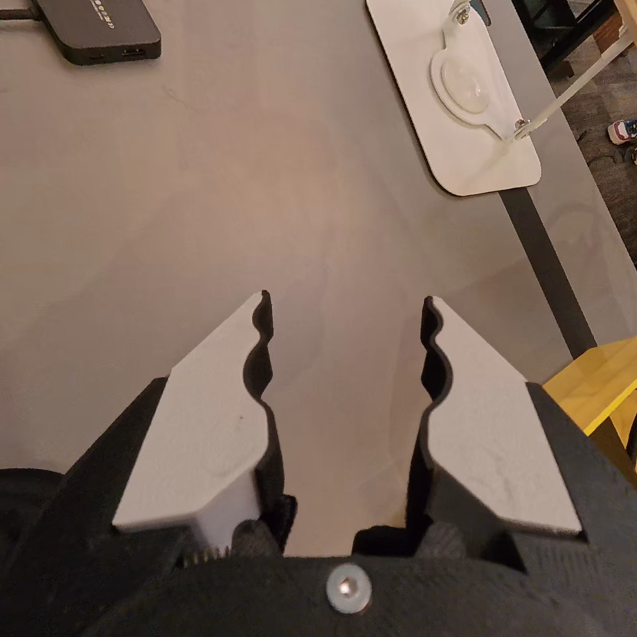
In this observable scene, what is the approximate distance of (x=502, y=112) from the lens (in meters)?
0.399

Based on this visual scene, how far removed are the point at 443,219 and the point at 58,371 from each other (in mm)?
311

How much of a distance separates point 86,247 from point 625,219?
2.311 metres

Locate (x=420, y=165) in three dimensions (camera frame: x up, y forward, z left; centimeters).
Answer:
(14.2, 34.6, -9.7)

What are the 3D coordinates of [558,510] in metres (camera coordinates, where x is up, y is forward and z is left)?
(-0.033, 0.059, -0.041)

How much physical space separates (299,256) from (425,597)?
0.811 feet

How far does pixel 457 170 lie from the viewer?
0.357m

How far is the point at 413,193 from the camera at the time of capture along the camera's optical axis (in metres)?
0.335

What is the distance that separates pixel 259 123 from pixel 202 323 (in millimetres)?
162

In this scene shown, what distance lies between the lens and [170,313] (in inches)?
9.32

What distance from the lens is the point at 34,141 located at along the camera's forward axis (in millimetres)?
234

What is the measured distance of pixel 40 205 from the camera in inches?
8.93

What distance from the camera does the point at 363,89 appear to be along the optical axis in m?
0.342

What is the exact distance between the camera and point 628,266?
1.443ft

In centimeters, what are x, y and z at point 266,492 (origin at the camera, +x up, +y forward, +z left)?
(-3.4, 7.2, 1.0)

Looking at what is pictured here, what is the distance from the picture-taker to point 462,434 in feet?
0.243

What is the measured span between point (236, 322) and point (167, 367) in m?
0.133

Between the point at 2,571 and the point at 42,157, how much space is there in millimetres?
214
